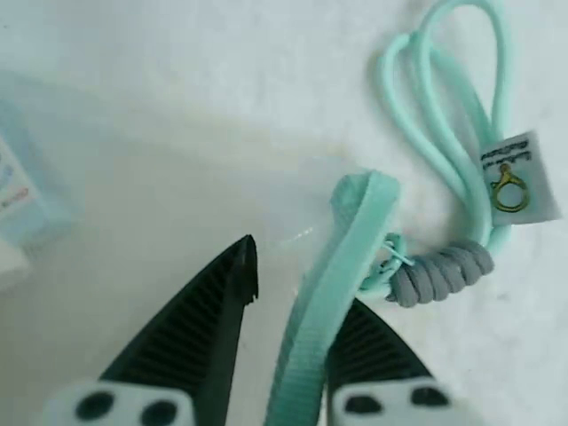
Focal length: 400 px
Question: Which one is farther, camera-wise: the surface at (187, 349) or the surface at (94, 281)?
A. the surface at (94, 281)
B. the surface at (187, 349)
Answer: A

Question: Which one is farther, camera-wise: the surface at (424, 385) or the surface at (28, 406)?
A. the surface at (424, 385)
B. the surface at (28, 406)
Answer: B

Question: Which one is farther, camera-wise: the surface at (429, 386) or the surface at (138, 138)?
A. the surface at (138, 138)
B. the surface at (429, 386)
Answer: A

